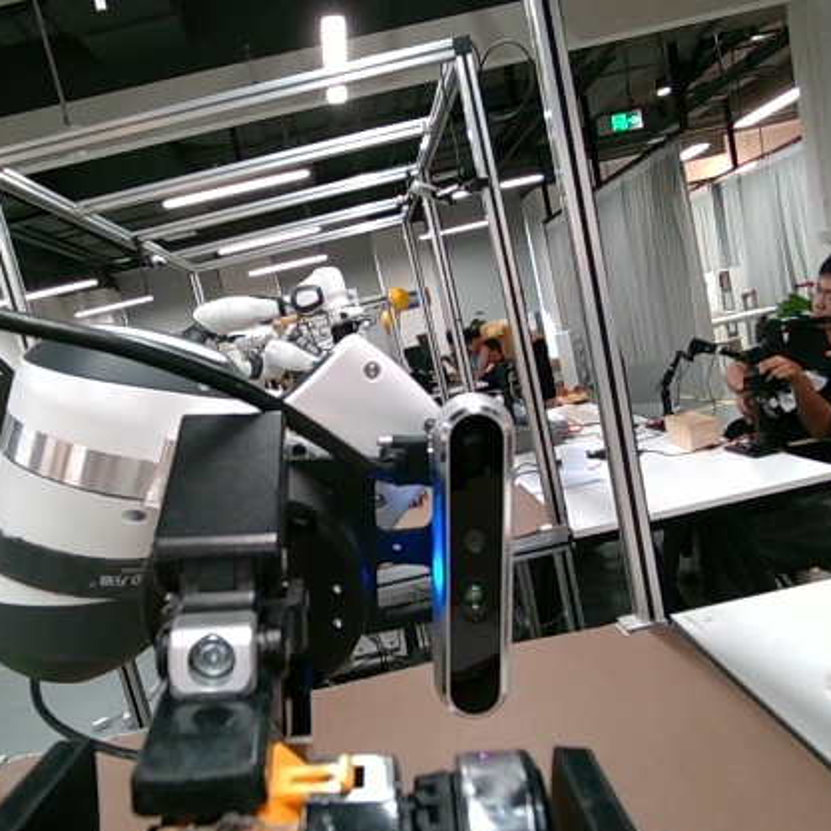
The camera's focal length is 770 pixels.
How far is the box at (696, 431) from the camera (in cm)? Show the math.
Physical span ≈ 17.2 cm
Edge pixels: (666, 431), (720, 431)
Apparent span = 720 - 666 = 54 px
Depth = focal length * physical span / apparent span = 770 * 17.2 / 54 = 245.3 cm
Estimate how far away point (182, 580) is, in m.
0.19
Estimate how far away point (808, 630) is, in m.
1.12
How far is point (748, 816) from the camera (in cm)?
77.5
